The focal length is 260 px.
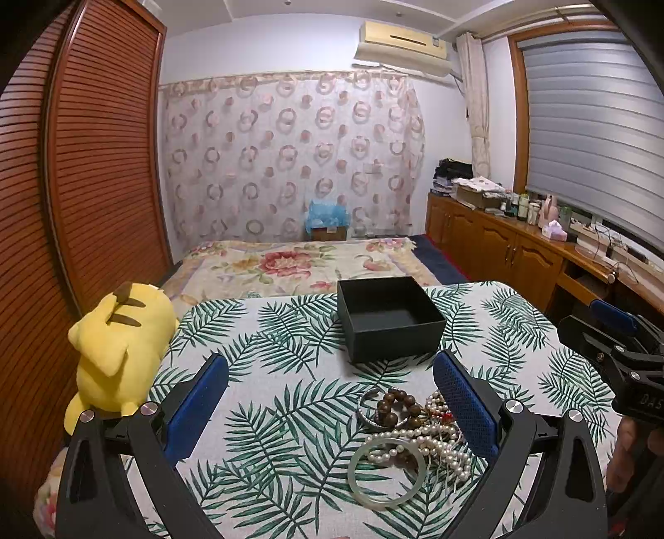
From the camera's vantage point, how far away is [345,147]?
195.1 centimetres

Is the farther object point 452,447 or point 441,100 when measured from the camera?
point 441,100

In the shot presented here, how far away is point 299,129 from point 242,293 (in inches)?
60.78

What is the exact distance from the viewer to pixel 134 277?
853mm

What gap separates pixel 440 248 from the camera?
7.043 feet

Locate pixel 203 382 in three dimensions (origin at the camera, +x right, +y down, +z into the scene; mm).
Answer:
(-49, 39, 83)

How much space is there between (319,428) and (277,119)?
7.096 ft

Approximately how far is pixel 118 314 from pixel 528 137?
2546mm

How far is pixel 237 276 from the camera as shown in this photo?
1.14 m

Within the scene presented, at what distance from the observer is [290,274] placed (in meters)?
1.19

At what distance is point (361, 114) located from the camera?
1819mm

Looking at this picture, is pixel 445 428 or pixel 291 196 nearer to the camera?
pixel 445 428

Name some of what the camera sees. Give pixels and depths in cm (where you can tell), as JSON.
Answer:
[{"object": "yellow plush toy", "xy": [120, 344], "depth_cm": 40.9}, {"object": "silver bangle", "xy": [369, 409]}, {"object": "pale green jade bangle", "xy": [388, 473]}, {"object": "brown wooden-bead bracelet", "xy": [394, 409]}, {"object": "palm-leaf tablecloth", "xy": [274, 456], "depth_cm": 20.4}]

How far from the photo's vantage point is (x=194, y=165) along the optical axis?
5.811 feet

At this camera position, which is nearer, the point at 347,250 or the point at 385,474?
the point at 385,474

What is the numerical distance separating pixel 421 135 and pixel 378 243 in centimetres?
128.2

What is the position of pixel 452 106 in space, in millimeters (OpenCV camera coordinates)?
(1160, -1692, 1827)

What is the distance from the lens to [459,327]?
37.9 cm
